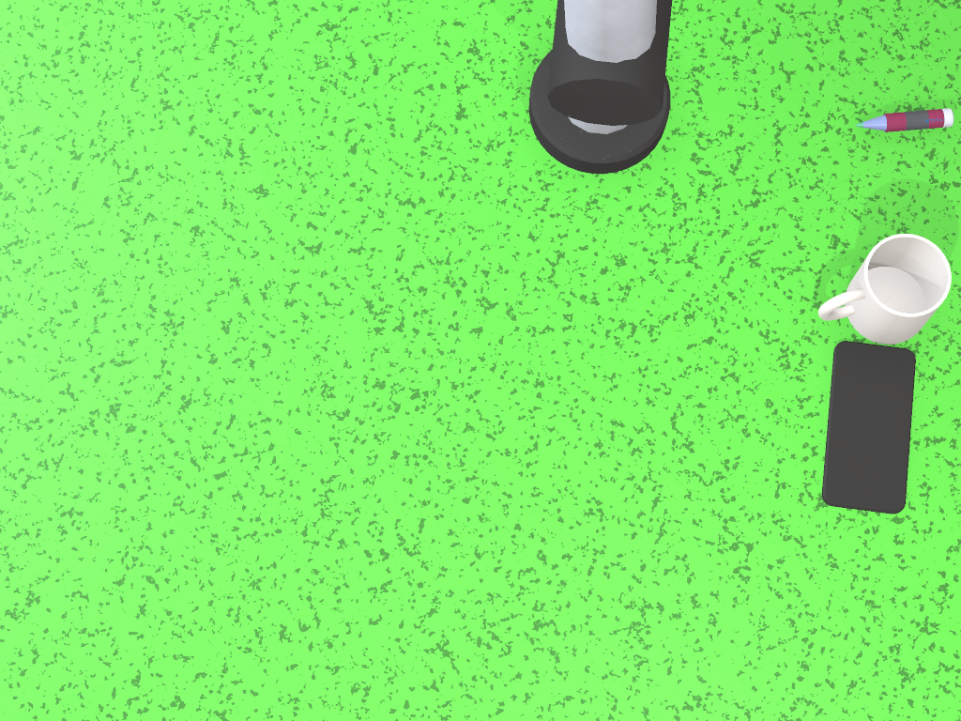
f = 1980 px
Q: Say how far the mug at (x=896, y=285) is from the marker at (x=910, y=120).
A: Roughly 0.16 m.
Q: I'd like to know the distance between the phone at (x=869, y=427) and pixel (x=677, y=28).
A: Roughly 0.42 m.
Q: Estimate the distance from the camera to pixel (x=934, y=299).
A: Roughly 1.77 m.
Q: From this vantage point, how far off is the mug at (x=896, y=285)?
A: Roughly 1.81 m.
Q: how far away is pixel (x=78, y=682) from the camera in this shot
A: Roughly 1.70 m.
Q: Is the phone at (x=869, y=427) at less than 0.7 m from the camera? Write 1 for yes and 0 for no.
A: 0
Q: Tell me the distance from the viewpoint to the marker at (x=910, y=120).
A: Roughly 1.84 m.
